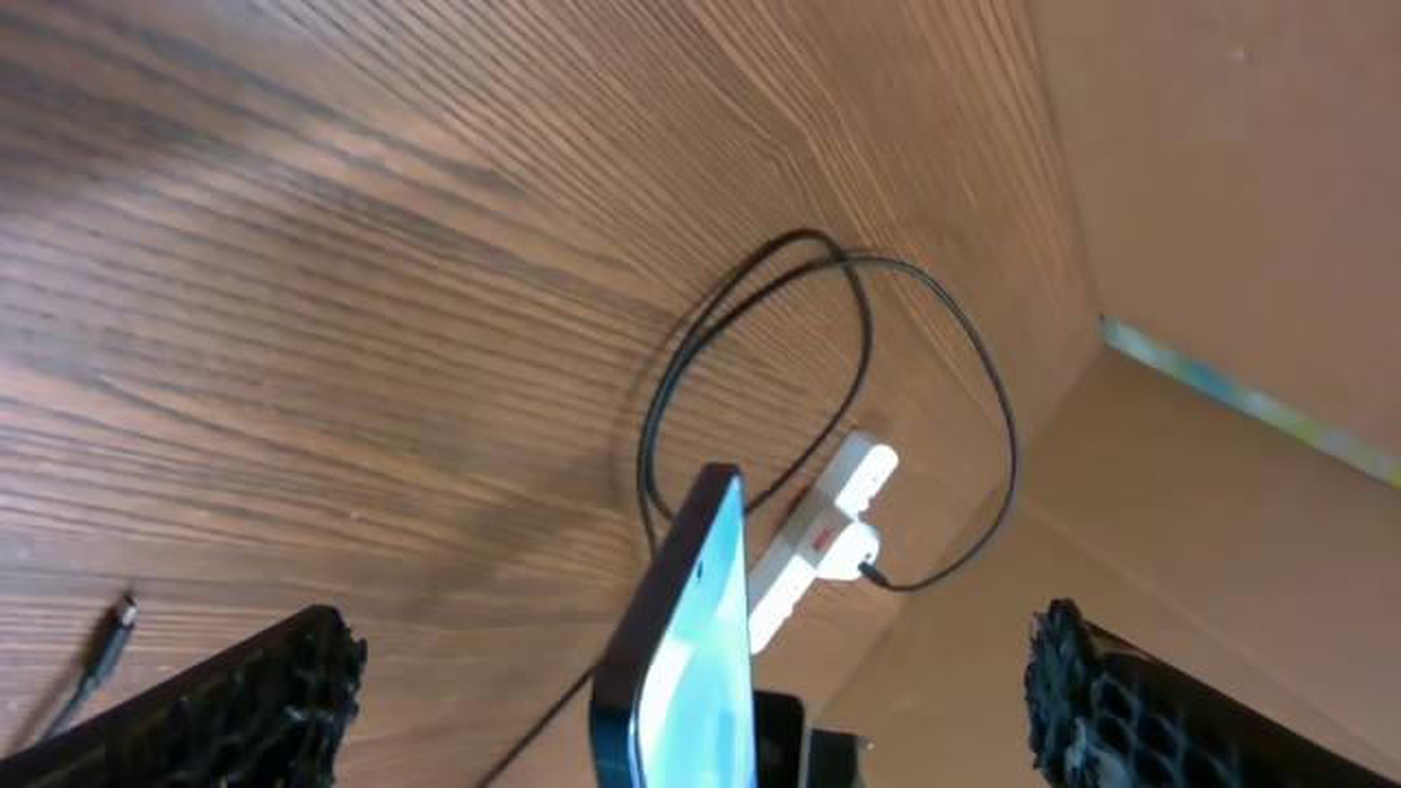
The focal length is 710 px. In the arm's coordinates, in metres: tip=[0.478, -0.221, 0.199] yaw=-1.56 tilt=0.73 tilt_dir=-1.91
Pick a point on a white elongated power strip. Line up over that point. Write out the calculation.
White elongated power strip: pixel (824, 543)
Spot straight below the gripper: (274, 173)
Gap right in the picture: about 0.249 m
Gap up in the picture: about -0.326 m
Picture right, in the arm's axes = (cos(yaw), sin(yaw)) = (cos(-1.56), sin(-1.56)) = (0.011, -1.000)
Picture up, in the arm's axes = (-sin(yaw), cos(yaw)) = (1.000, 0.011)
Move = gap right * picture right + gap up * picture up = 0.249 * (0.011, -1.000) + (-0.326) * (1.000, 0.011) = (-0.323, -0.253) m
Goal = tip + move = (0.478, -0.221) + (-0.323, -0.253) = (0.155, -0.474) m
Distance to move = sqrt((-0.323)^2 + (-0.253)^2) = 0.410 m
Lined up before moving (within 0.02 m)? 0.410 >= 0.02, so no
